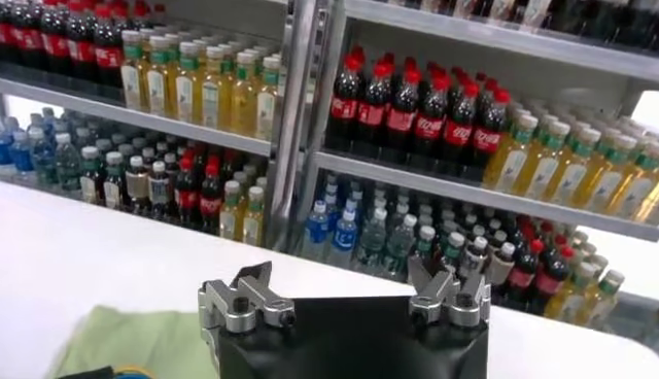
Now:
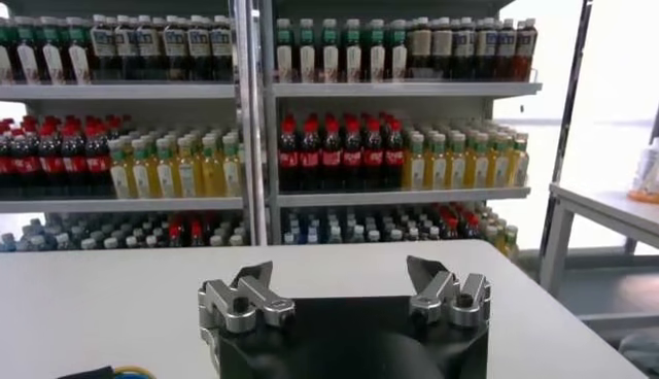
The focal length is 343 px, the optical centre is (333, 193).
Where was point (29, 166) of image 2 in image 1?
[29, 41]
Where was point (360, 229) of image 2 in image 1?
[412, 220]
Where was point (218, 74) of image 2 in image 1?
out of view
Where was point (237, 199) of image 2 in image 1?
[265, 143]
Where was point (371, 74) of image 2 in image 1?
[491, 10]
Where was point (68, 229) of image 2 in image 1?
[74, 129]
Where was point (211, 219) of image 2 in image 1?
[234, 158]
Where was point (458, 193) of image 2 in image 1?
[559, 210]
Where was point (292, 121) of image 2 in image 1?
[361, 56]
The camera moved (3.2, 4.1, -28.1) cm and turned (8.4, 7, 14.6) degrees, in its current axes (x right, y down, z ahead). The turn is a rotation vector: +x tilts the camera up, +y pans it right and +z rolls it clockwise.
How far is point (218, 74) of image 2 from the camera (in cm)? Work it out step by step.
In image 1: out of view, so can't triangulate
Estimated depth ≈ 109.2 cm
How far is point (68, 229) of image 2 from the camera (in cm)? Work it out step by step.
In image 1: (74, 129)
Lens distortion: small
With the camera's turn undone = (74, 129) rotated by (-8.4, -7, -14.6) degrees = (0, 255)
Parallax in x = 0 - 68 = -68 px
Pixels from centre = 0 - 333 = -333 px
Depth = (focal length * move right - pixels from centre * move ahead) / parallax = (343 * 3.2 - (-333) * (-28.1)) / (-68) = (1097.6 - 9357.3) / (-68) = -8259.7 / (-68) = 121.5 cm
